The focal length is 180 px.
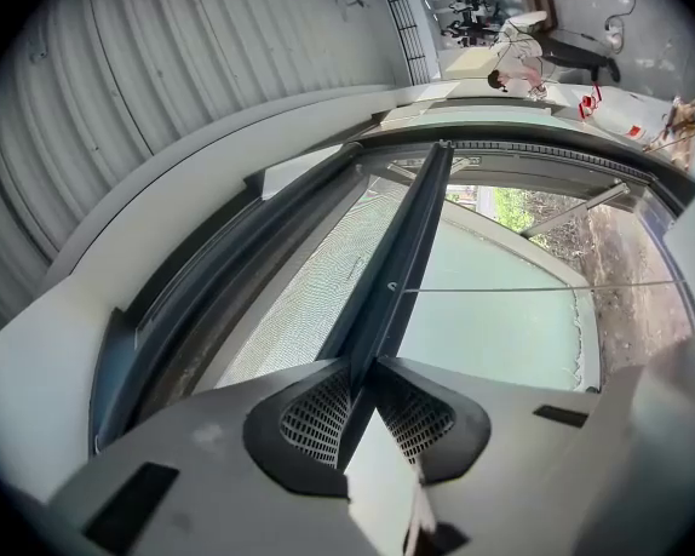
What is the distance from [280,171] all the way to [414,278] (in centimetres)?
77.7

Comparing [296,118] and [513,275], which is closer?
[513,275]

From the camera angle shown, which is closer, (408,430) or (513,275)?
(408,430)

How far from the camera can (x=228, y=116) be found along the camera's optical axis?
0.729 metres

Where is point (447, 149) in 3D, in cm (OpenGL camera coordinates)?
(16.5, 21.4, -23.9)

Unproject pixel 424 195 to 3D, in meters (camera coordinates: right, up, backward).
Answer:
(0.078, 0.084, -0.166)

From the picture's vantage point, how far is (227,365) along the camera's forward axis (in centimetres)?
24.9

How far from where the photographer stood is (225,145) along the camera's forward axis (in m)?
0.721

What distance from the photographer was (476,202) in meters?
0.395

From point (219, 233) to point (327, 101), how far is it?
4.426ft

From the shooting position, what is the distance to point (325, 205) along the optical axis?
0.370 m

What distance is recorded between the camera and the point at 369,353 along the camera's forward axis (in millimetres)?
112

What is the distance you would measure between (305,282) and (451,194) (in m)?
0.433

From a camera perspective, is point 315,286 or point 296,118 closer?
point 315,286

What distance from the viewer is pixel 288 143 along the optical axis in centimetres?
100.9

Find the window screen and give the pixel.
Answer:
(315, 286)

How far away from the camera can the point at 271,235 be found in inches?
11.27

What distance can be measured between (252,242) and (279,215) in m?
0.068
